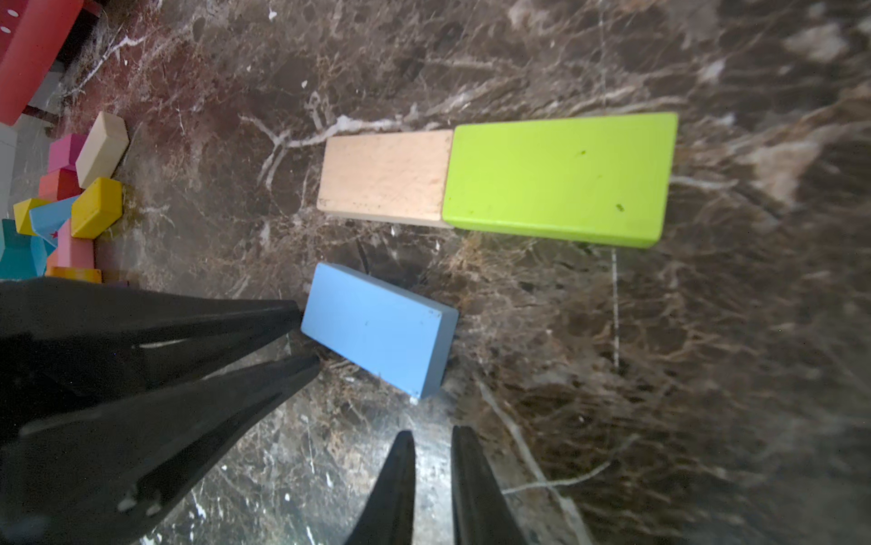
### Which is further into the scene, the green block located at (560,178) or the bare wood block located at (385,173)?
The bare wood block.

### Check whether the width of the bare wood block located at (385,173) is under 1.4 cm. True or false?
False.

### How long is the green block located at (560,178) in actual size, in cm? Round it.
6 cm.

